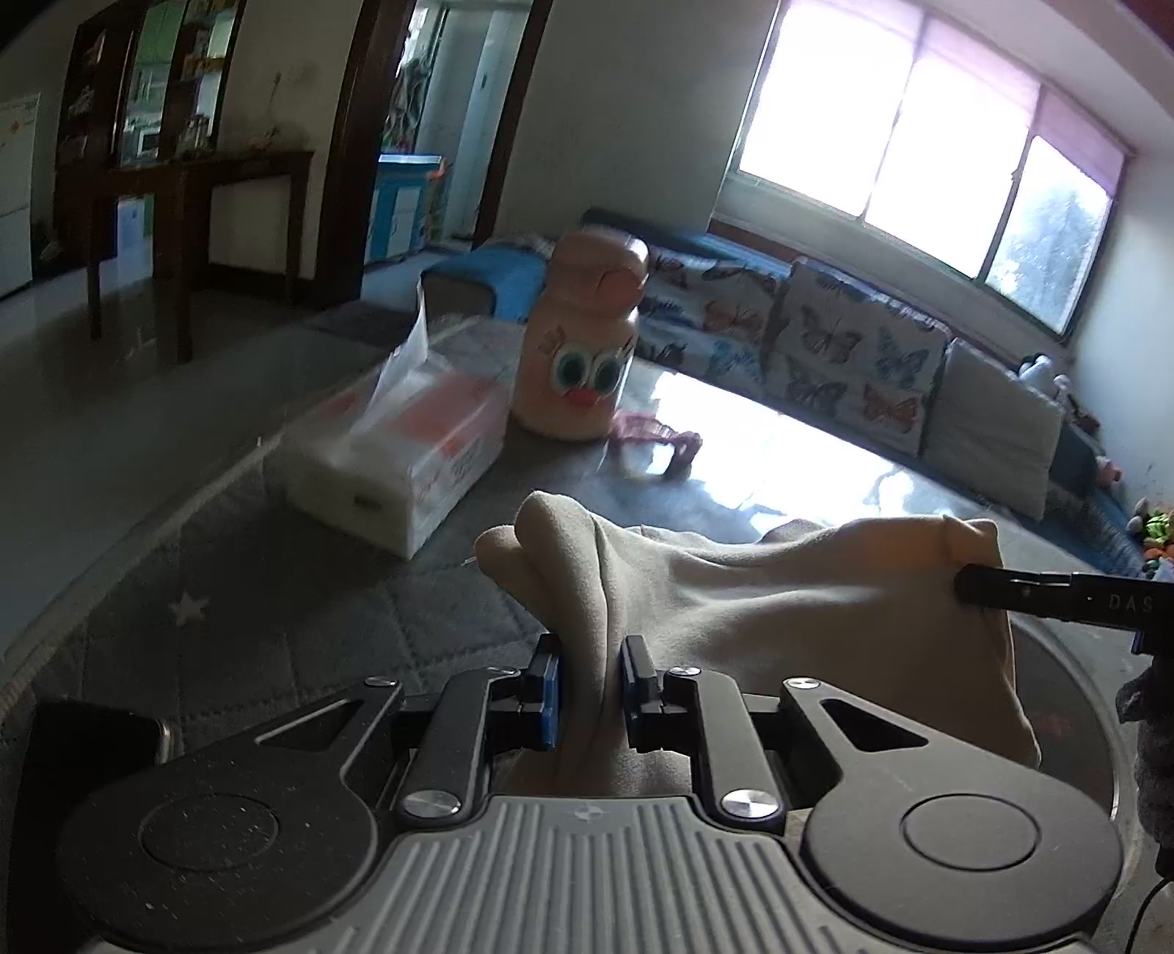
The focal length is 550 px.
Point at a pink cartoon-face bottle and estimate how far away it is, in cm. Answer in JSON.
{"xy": [580, 332], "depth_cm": 35.5}
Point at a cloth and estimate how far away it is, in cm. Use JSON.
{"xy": [882, 627], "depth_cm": 20.9}
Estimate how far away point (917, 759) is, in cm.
6.2
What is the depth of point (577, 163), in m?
1.687
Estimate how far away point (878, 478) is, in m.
0.527
